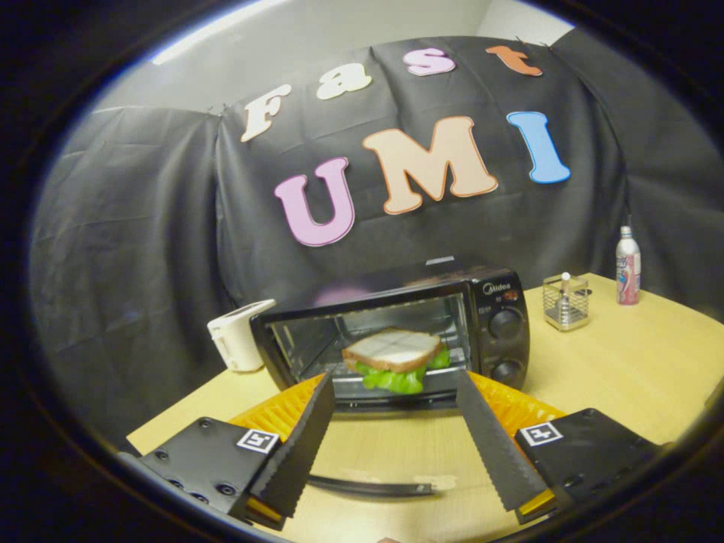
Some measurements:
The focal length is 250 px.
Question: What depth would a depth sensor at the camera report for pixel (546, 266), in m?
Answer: 0.606 metres.

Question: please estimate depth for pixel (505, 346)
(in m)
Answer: 0.221 metres.

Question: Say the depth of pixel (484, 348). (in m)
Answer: 0.228 metres.

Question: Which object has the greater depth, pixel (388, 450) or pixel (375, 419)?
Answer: Pixel (375, 419).

